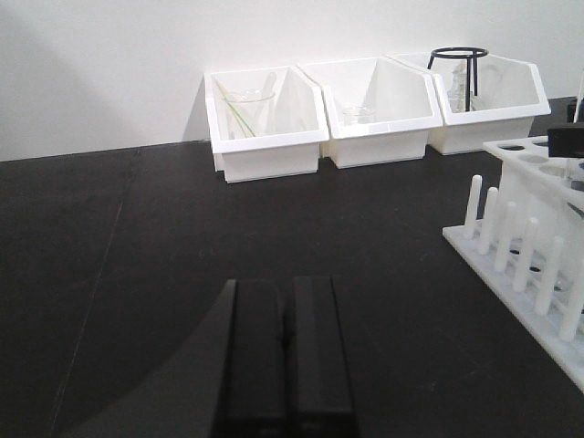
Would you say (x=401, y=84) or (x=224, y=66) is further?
(x=224, y=66)

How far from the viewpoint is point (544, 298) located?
34.6 cm

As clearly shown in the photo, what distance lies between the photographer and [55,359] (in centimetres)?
35.6

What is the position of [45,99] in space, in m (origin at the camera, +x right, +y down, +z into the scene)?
(-0.390, -0.164, 0.748)

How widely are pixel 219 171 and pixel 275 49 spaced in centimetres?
24.9

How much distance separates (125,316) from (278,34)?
0.548 m

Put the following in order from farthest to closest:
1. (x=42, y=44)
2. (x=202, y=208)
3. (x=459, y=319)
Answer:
1. (x=42, y=44)
2. (x=202, y=208)
3. (x=459, y=319)

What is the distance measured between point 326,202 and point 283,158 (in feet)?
0.335

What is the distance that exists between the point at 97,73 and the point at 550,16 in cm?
81.2

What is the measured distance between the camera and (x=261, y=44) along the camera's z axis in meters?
0.768

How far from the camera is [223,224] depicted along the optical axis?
530 millimetres

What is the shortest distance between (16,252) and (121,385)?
26.2 cm

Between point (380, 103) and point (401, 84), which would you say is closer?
point (401, 84)

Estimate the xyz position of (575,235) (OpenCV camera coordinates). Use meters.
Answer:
(0.214, 0.027, 0.330)

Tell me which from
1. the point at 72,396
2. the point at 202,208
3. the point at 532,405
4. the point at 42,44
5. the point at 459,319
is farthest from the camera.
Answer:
the point at 42,44

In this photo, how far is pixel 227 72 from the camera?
2.508 feet

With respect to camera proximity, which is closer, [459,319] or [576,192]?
[576,192]

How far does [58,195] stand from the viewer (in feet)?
2.081

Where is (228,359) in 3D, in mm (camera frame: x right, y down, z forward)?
(-10, 29, 83)

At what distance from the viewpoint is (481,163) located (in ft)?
2.084

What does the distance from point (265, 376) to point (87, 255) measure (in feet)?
1.519

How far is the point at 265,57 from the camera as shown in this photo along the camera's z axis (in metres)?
0.779

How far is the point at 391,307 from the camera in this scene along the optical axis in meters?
0.383
